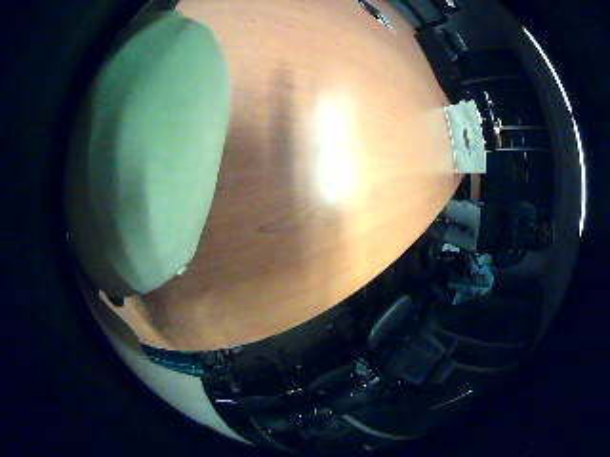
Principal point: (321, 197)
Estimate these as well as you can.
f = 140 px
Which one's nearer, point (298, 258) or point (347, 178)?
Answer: point (298, 258)
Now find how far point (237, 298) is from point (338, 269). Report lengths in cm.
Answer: 11.4
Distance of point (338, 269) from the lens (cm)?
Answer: 15.8
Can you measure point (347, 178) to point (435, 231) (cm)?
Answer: 140.0
